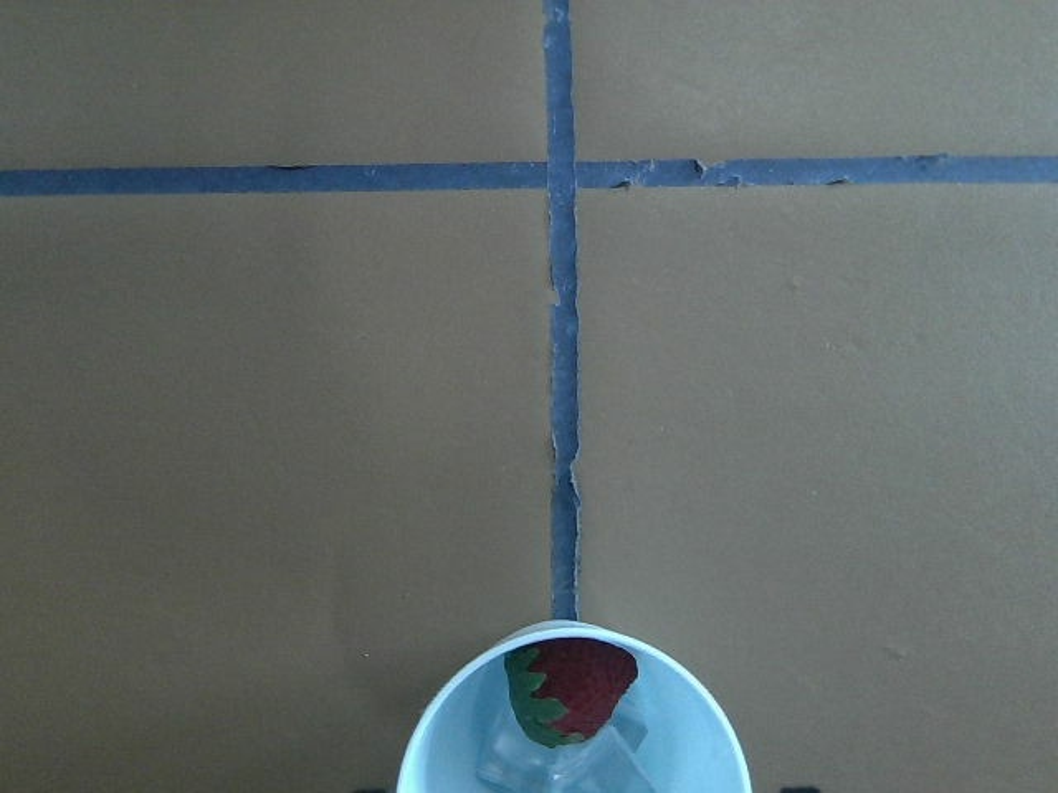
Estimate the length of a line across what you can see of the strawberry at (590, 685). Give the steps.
True span ≈ 3.8 cm
Endpoints: (512, 701), (635, 676)
Apparent span = √((635 - 512)² + (701 - 676)²) = 126 px
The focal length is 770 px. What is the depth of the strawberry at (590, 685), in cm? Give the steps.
Depth = focal length × true span / apparent span = 770 × 3.8 / 126 = 23.2 cm
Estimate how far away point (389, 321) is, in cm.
26.4
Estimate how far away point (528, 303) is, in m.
0.265
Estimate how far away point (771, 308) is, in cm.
26.4
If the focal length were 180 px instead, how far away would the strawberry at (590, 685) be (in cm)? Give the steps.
Depth = focal length × true span / apparent span = 180 × 3.8 / 126 = 5.4 cm
